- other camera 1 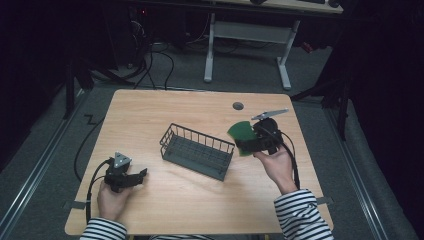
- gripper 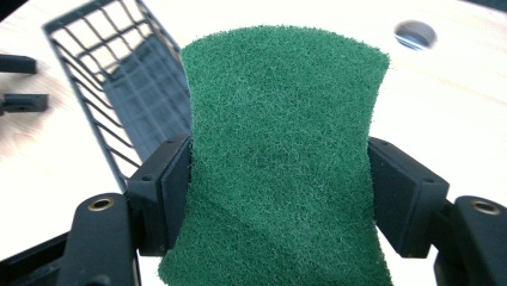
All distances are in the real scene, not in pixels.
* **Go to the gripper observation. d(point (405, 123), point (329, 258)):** 0.254 m.
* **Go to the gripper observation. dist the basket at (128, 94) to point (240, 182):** 0.273 m.
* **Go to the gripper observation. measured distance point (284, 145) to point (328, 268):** 0.039 m.
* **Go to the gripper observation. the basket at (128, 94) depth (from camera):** 0.304 m.
